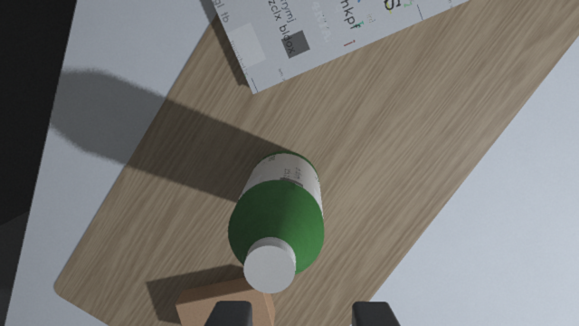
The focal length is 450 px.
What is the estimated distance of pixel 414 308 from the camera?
0.47 metres

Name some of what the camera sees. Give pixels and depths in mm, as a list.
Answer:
- bottle [278,221]: 289 mm
- box [236,289]: 448 mm

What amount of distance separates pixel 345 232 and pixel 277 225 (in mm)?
184

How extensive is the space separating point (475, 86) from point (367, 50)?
0.11 metres

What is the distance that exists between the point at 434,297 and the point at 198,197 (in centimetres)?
26.4

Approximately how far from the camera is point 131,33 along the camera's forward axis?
42.3 cm

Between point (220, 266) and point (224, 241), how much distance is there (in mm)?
29

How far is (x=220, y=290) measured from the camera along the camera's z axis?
45.5cm

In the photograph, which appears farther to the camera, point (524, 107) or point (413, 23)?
point (524, 107)

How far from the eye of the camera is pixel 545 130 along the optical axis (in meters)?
0.43

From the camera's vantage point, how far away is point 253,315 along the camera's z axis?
0.45 metres

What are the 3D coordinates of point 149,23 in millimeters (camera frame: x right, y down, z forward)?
(-130, -130, 421)

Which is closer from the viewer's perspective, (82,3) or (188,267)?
(82,3)

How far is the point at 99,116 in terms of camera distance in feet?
1.45

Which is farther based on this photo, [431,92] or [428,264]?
[428,264]

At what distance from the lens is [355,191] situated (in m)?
0.45

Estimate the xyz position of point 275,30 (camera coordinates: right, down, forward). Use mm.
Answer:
(-13, -119, 404)

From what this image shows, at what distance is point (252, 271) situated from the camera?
10.39 inches
